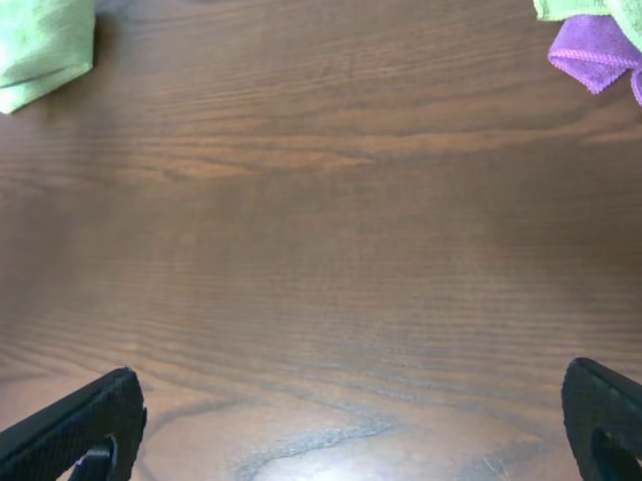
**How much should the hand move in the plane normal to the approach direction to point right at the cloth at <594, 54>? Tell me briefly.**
You'd move 159 mm right and 65 mm up.

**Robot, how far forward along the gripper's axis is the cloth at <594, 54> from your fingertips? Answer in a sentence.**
Only counting the approach direction, the cloth at <594, 54> is forward of the fingertip plane by 227 mm.

